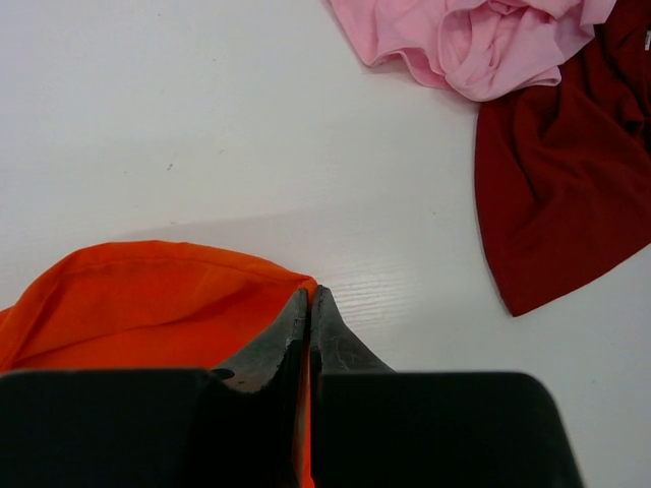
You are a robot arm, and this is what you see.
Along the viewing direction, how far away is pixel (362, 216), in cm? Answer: About 36.0 cm.
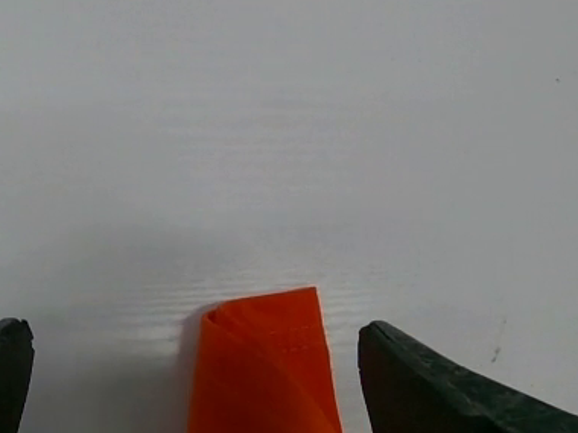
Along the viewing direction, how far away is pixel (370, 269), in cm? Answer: About 19.3 cm.
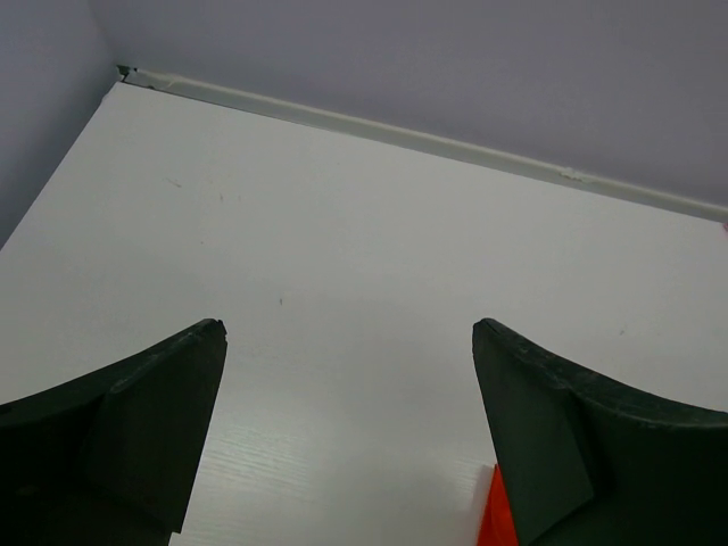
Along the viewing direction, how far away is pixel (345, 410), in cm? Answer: About 40.2 cm.
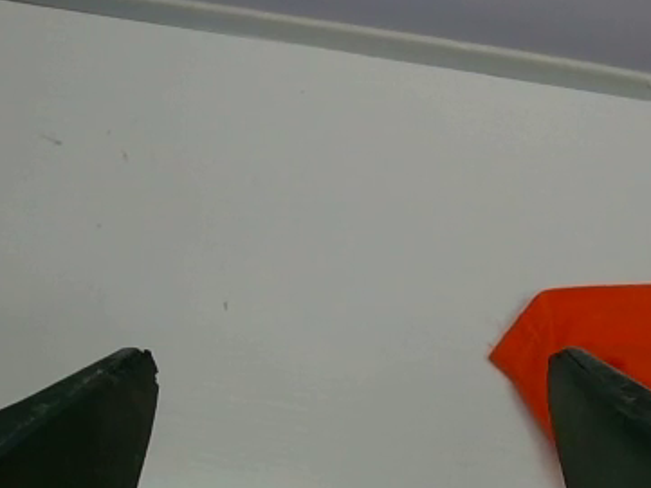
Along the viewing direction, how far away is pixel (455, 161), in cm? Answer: About 53.1 cm.
